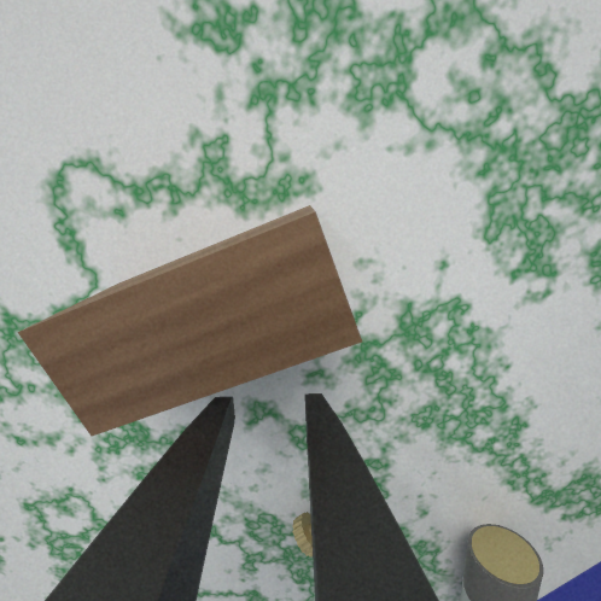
How far away does pixel <261, 402> sit from the point where this was shot? Tell me briefly.
Answer: Close to 6.4 inches.
I'd like to know which is nearer the camera: the battery located at <499, 590> or the block located at <198, 325>. Answer in a sentence.
Answer: The block sits closer.
Distance of pixel <66, 538> from the lens? Tell me briefly.
Answer: Roughly 7.4 inches from the viewpoint.
Could you estimate how much farther pixel <433, 375> is from the camera than pixel <502, 48>? Tell me briefly.
Answer: 1.4 inches farther.
How far are the battery located at <499, 590> and the block located at <198, 325> from each other? Answer in a sentence.
Answer: The distance is about 7.5 inches.
What's the camera's distance to pixel <572, 561>? Tell me briefly.
Answer: Approximately 7.6 inches.
Depth estimate for pixel <594, 81>, please. Answer in a sentence.
Answer: I'd estimate 5.0 inches.
